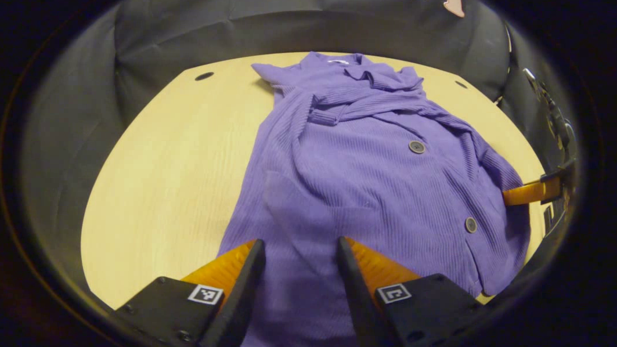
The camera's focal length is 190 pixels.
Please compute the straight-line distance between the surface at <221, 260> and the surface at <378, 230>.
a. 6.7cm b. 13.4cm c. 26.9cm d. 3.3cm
b
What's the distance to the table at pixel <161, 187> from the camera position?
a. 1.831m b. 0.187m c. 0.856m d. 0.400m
b
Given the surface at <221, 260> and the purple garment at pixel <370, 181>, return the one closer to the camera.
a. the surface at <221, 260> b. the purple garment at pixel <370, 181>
a
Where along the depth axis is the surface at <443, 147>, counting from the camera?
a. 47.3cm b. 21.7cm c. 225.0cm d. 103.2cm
b
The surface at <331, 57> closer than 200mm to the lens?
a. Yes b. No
b
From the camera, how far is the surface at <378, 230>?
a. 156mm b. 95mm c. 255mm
a
